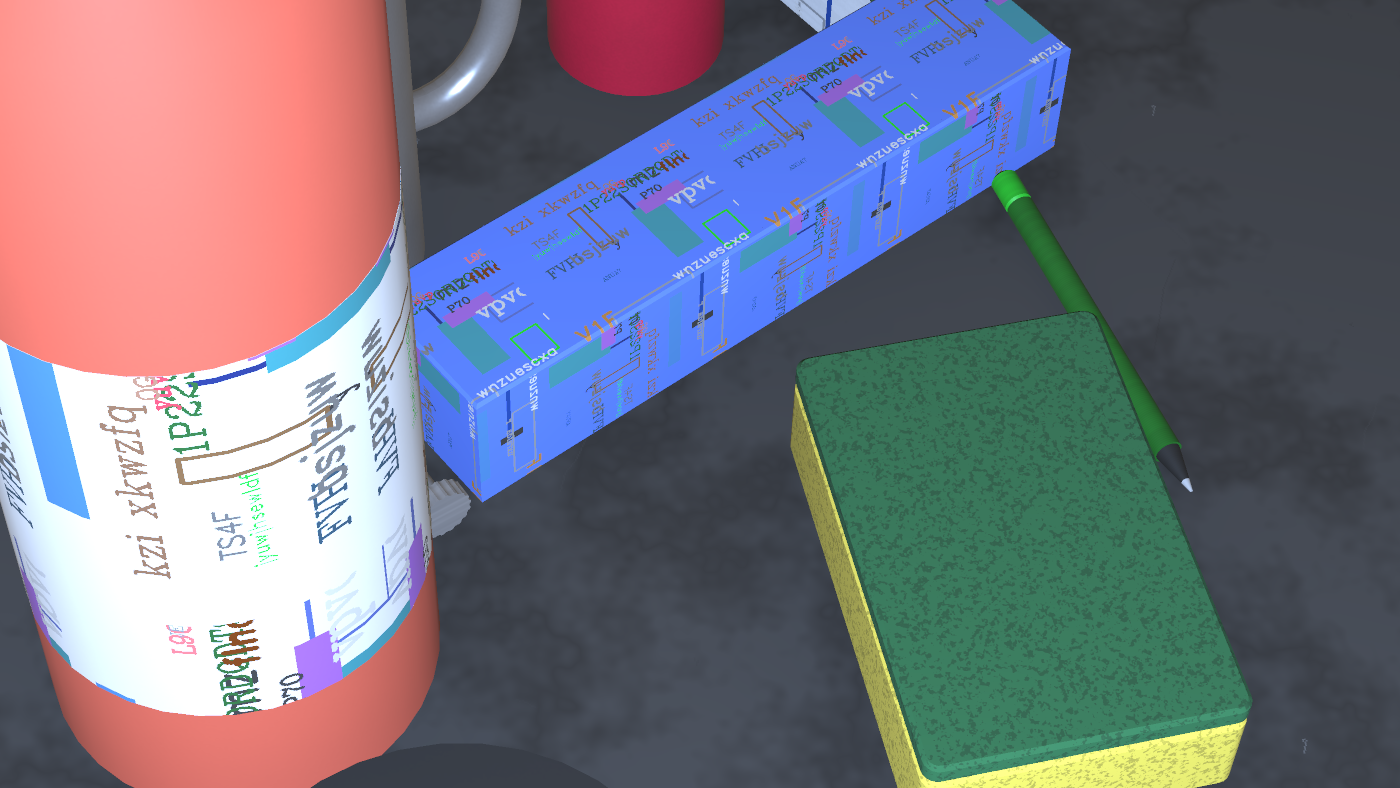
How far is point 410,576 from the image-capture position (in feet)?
2.039

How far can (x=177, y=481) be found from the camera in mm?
547

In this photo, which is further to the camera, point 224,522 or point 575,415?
point 575,415

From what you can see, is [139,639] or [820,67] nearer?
[139,639]

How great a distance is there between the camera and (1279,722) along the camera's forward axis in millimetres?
664

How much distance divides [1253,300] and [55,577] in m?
0.313

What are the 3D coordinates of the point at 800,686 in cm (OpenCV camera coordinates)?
(2.3, 6.6, 66.7)

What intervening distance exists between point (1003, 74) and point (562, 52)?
0.121 meters

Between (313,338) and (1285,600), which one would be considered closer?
(313,338)

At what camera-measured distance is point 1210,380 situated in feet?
2.373

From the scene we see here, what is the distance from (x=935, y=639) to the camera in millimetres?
637

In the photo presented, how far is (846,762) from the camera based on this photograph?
25.80 inches

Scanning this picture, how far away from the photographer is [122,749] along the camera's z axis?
0.635m

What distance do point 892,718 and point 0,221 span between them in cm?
23.9

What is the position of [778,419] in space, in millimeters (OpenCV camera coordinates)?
(19, 6, 713)

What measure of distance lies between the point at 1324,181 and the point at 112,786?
344mm

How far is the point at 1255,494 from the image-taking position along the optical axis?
703mm

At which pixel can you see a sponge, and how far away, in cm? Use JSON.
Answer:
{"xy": [1014, 564], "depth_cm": 64.9}
